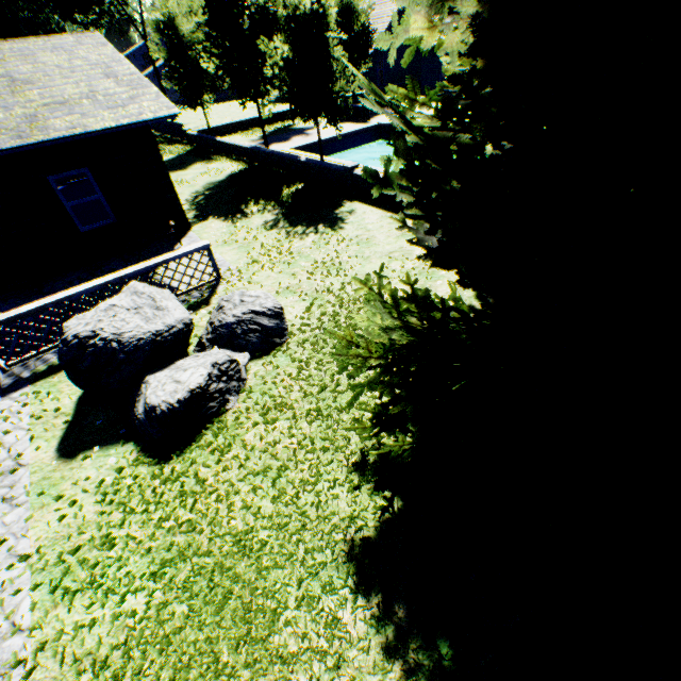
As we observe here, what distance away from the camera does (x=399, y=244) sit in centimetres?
950

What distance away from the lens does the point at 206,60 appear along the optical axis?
54.9 ft

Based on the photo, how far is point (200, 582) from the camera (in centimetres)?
382

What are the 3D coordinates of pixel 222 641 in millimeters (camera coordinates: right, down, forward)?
(-1161, 2967, 3361)

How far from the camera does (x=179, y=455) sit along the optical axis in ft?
16.7

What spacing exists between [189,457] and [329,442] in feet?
6.83

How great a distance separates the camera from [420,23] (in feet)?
9.05

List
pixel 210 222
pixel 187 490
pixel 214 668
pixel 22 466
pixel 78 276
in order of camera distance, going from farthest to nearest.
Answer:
pixel 210 222 > pixel 78 276 > pixel 22 466 > pixel 187 490 > pixel 214 668

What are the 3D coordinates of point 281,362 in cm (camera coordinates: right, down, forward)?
(-111, 41, 641)

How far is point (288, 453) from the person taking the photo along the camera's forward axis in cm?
492

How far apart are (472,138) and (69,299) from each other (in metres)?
8.05

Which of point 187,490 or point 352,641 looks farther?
point 187,490

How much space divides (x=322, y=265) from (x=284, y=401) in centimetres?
455

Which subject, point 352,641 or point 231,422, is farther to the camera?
point 231,422

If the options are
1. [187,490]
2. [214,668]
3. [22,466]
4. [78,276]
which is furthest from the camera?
[78,276]

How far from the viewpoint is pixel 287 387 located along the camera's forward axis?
19.2ft

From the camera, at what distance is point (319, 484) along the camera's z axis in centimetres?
452

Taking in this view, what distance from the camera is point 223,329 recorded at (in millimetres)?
6672

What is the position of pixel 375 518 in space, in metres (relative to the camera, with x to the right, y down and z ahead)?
(0.42, 2.15, 4.11)

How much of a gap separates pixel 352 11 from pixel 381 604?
119ft

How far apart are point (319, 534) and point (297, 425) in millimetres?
1608

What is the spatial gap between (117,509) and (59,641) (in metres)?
1.34
